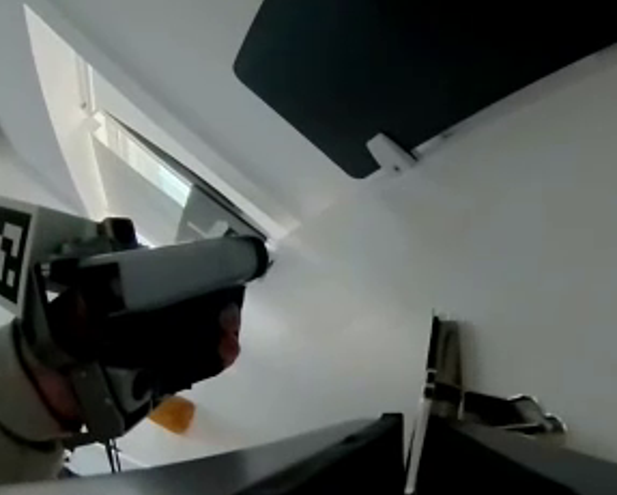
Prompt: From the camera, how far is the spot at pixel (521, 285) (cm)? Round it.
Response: 16 cm

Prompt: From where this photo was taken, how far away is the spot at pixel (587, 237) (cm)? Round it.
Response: 14 cm

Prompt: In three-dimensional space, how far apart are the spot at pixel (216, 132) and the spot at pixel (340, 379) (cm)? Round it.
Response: 67 cm

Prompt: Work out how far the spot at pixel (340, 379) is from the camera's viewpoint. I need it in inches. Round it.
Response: 10 in

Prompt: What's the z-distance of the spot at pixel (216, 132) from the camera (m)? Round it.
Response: 0.76 m

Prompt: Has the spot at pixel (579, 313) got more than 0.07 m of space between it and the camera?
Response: Yep

